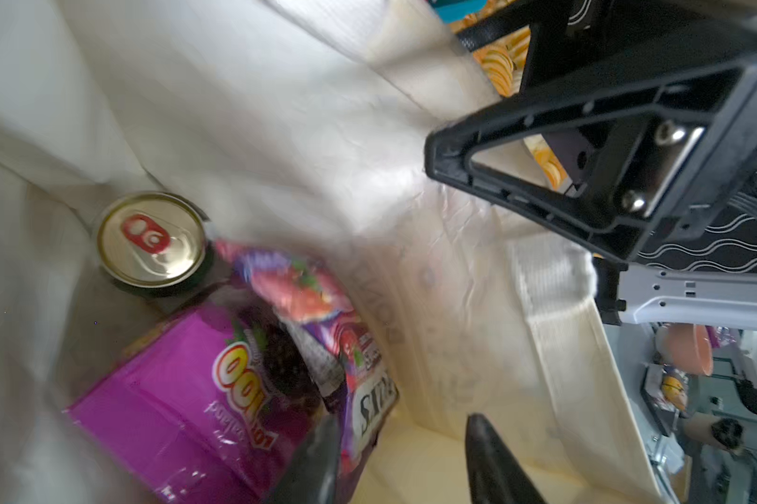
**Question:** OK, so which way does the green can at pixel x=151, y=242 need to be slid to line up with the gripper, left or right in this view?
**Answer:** right

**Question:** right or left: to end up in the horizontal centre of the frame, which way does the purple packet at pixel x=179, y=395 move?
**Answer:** right

